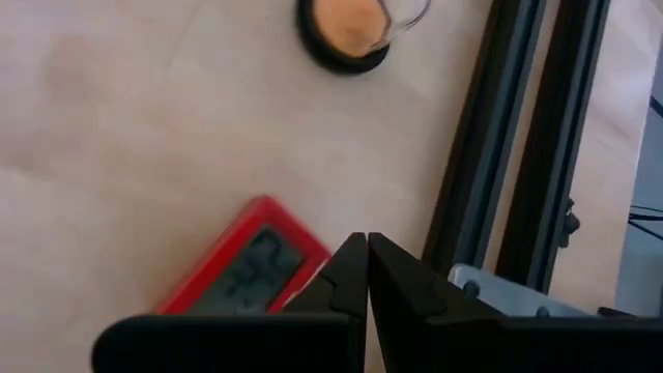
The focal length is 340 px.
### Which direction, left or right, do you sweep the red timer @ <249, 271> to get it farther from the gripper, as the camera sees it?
left

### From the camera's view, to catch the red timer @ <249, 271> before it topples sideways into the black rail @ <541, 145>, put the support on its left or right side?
right

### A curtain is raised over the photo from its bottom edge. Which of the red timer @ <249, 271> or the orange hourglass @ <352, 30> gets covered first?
the red timer

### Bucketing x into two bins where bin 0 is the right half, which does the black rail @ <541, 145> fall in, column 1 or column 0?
column 0

